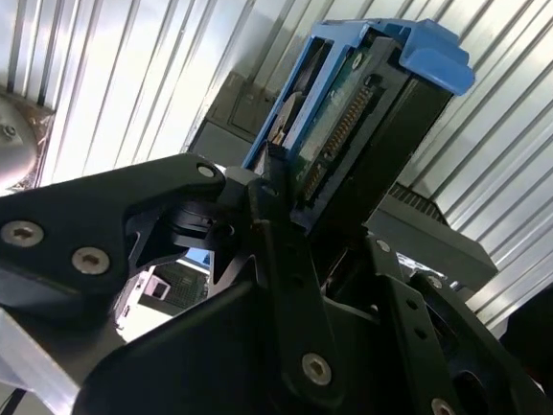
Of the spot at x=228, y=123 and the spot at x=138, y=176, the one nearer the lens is the spot at x=138, y=176.
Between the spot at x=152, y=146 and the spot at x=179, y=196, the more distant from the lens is the spot at x=152, y=146.
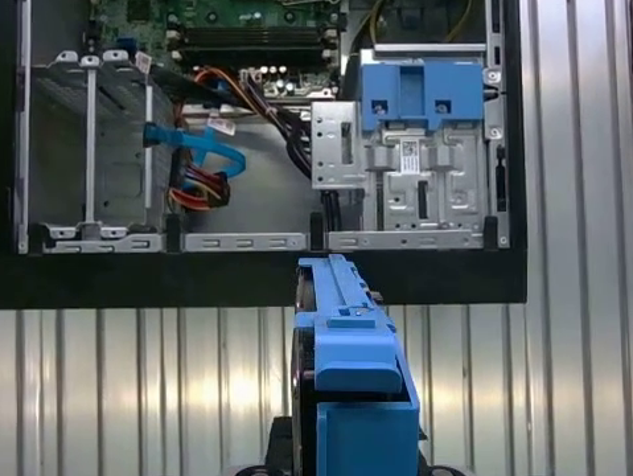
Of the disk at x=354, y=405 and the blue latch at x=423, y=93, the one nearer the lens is the disk.
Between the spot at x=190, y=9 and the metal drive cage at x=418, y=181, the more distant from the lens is the spot at x=190, y=9.
